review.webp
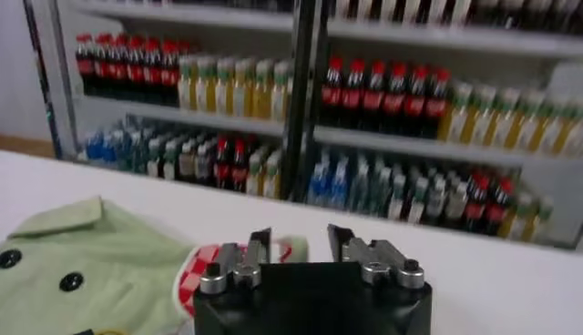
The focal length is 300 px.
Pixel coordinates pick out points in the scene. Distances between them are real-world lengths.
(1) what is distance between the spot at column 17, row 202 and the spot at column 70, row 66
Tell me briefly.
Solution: About 201.7 cm.
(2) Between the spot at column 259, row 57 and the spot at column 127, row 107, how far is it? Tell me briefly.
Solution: About 58.6 cm apart.
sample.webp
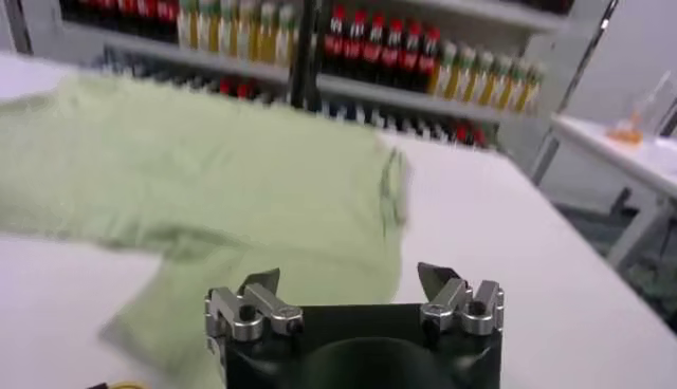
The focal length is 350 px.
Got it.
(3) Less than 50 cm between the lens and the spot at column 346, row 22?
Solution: no
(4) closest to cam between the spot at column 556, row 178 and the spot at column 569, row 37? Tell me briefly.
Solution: The closer one is the spot at column 569, row 37.
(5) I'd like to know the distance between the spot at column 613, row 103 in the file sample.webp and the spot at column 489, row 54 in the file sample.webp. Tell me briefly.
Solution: I get 121.0 cm.
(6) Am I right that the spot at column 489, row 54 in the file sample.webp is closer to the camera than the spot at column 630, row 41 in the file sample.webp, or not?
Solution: yes
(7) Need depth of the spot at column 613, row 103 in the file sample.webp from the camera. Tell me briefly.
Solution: 198.8 cm from the camera.
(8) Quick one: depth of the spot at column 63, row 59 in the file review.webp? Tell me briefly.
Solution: About 187.3 cm.
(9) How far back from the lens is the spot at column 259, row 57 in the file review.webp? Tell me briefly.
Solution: About 135.4 cm.
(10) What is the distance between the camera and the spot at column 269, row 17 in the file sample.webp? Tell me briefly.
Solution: Roughly 123.6 cm from the viewpoint.
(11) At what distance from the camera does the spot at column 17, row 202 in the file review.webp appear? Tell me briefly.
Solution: Close to 34.6 cm.
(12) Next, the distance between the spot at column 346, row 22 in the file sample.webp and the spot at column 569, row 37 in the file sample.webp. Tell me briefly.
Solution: approx 87.3 cm
